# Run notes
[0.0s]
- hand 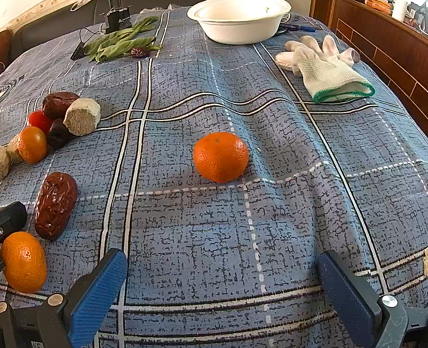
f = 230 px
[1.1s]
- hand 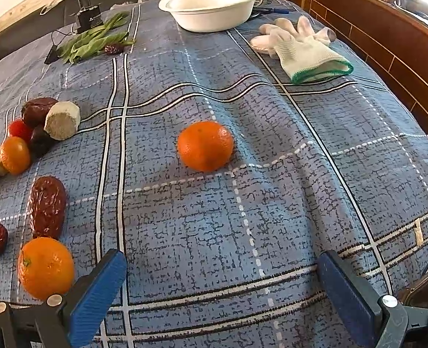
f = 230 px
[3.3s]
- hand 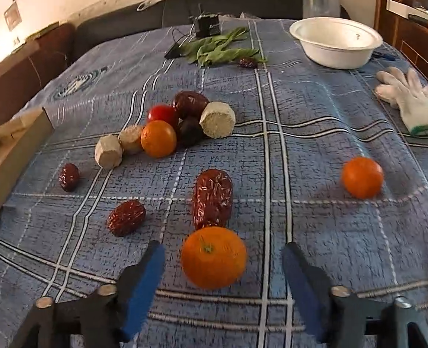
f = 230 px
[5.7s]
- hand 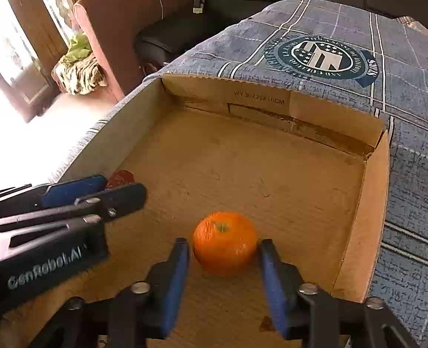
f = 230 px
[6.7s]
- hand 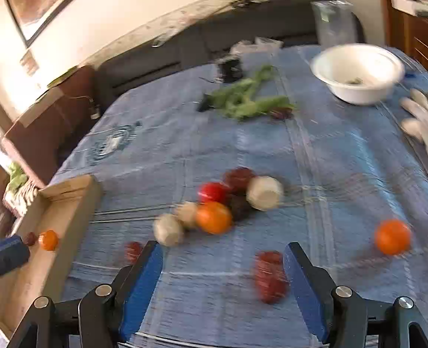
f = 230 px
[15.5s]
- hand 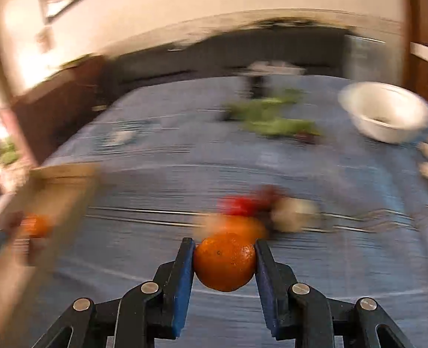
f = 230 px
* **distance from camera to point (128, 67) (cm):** 146.7
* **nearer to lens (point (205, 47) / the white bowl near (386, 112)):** white bowl near (386, 112)
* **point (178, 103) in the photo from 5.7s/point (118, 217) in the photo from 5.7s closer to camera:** point (118, 217) in the photo from 5.7s
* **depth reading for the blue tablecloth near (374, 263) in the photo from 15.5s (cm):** 15.7
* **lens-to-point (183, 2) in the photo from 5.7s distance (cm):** 119.0
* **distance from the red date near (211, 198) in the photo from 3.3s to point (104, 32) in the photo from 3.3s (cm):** 165.9
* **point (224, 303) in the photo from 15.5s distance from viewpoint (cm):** 16.6
